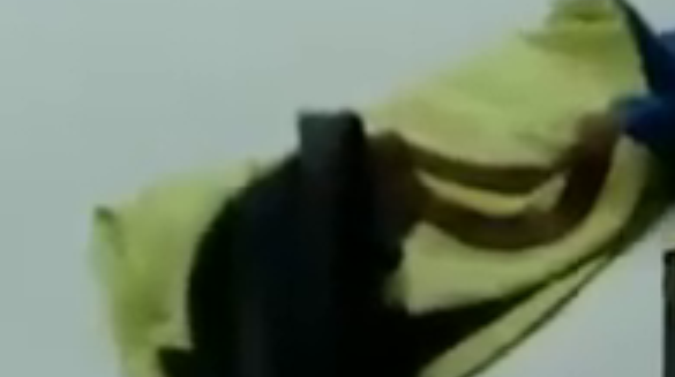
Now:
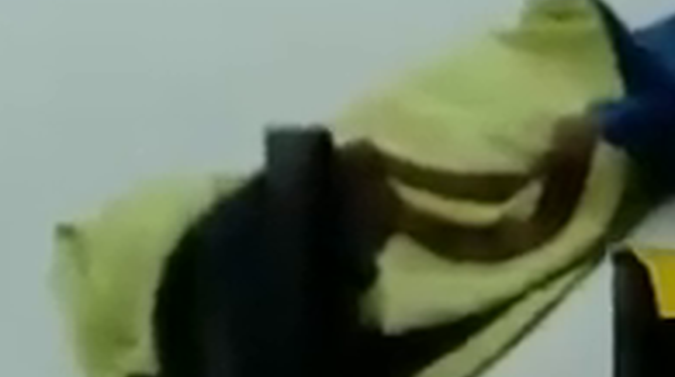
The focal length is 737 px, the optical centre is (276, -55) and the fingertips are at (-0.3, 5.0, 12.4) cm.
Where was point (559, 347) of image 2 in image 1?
[578, 335]
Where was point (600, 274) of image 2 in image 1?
[631, 268]
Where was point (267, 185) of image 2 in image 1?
[300, 167]
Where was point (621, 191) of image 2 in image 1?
[641, 187]
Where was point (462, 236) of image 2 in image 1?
[486, 225]
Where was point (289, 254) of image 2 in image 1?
[320, 237]
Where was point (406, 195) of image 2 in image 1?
[432, 185]
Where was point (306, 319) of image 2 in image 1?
[335, 301]
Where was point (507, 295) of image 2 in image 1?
[528, 283]
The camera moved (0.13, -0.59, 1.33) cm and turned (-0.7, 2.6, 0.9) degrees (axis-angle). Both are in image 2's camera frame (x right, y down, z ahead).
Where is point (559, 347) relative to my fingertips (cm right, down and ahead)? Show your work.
In image 1: (578, 335)
Lens distortion: too large to triangulate
Depth by eye ≈ 23.8 cm
Right of the camera ≈ 10.9 cm
Down from the camera ≈ 15.5 cm
From the fingertips = (right, down, depth) − fingertips = (10.9, 15.5, 23.8) − (-0.3, 5.0, 12.4) = (11.2, 10.5, 11.4) cm
Between the fingers? no
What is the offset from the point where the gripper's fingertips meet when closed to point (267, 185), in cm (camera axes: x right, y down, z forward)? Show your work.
In image 1: (300, 167)
Lens distortion: too large to triangulate
Depth by eye ≈ 20.7 cm
Right of the camera ≈ -0.3 cm
Down from the camera ≈ 7.0 cm
From the fingertips = (right, down, depth) − fingertips = (-0.3, 7.0, 20.7) − (-0.3, 5.0, 12.4) = (0.0, 2.0, 8.3) cm
Between the fingers? no
